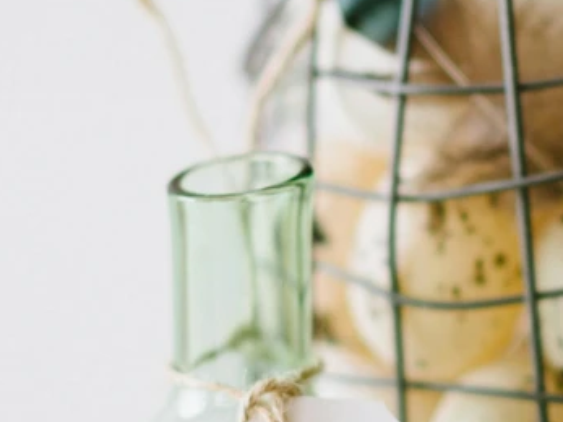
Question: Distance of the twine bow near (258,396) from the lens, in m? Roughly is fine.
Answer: Roughly 0.33 metres from the viewpoint.

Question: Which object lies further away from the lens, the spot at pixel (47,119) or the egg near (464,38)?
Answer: That would be the spot at pixel (47,119).

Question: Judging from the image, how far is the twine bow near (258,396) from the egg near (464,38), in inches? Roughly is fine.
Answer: My estimate is 3 inches.

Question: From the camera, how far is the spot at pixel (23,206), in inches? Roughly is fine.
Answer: Maybe 18 inches.

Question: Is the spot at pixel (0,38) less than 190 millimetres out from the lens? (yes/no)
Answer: no

